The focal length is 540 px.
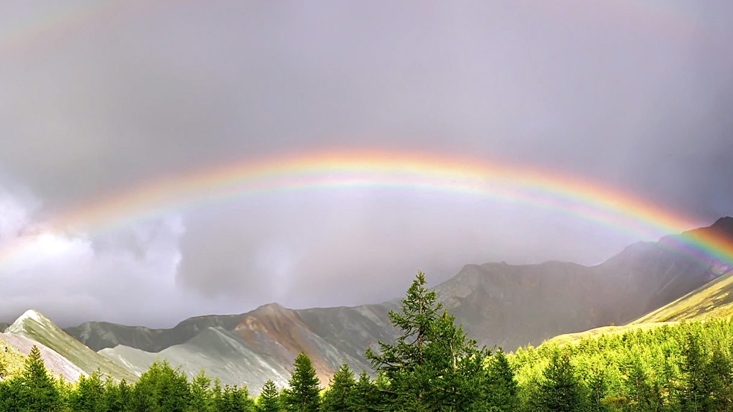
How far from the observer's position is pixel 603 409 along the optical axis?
226 ft

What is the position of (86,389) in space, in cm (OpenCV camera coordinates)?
(-3892, 2579, 7146)

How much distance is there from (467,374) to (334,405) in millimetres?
50245

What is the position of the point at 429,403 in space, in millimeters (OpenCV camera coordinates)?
(1972, 6377, 17178)

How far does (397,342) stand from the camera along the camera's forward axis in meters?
35.1

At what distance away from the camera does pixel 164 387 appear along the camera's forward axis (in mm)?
75868

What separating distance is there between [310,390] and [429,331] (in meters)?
55.7

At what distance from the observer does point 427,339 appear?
33.2 meters

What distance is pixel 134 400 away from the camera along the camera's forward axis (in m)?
67.0

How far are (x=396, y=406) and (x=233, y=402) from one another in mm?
54254

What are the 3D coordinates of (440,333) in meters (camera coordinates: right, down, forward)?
(2.41, 4.33, 17.98)

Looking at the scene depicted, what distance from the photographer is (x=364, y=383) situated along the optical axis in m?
55.3

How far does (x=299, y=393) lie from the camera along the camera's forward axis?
71.3 meters

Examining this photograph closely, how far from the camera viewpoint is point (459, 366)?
57.3ft

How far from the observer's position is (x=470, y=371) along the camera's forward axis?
17113 mm

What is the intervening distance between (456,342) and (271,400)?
202ft
